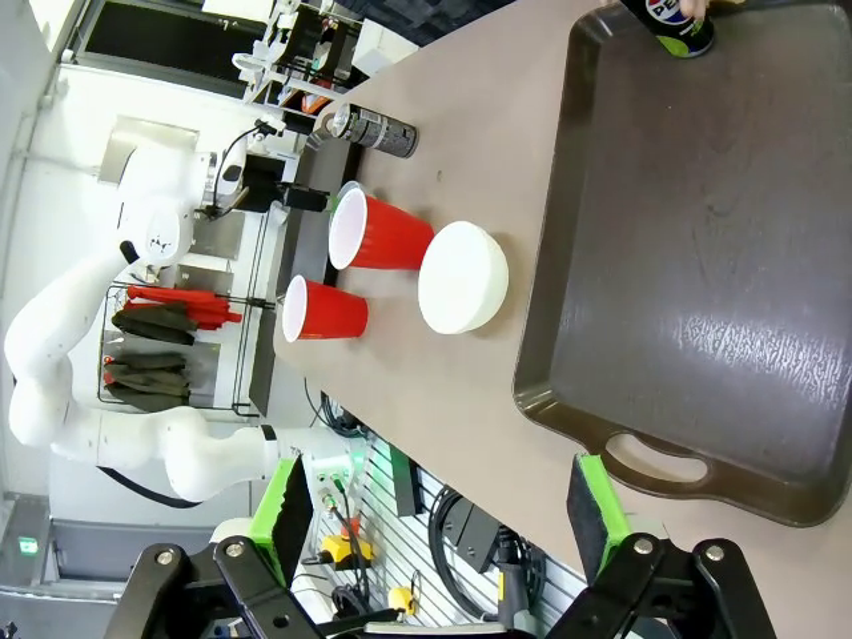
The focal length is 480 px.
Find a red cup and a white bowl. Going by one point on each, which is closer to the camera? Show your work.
Red cup: at (317, 312), depth ≈ 66.9 cm
White bowl: at (462, 285), depth ≈ 45.2 cm
Compare the depths: 45.2 < 66.9
Answer: white bowl
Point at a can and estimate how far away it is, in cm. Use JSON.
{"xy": [360, 125], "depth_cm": 60.1}
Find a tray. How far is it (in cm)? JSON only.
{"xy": [690, 316], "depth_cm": 30.7}
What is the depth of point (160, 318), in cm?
357.5
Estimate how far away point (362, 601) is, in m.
0.862
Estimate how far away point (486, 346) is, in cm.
49.1
